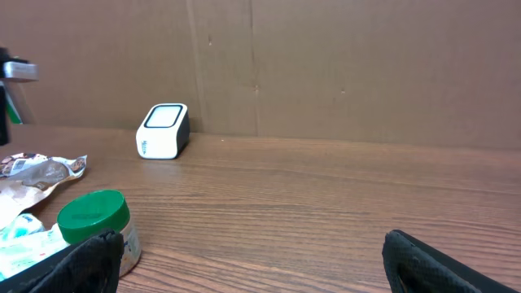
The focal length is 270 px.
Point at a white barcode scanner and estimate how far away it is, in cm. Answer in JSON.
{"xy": [164, 131], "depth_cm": 54.9}
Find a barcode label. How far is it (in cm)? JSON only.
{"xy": [20, 162], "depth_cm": 49.0}
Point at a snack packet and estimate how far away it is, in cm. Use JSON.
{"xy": [33, 172], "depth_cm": 46.5}
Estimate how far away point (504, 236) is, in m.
0.33
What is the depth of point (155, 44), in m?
0.63
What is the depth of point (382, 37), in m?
0.51
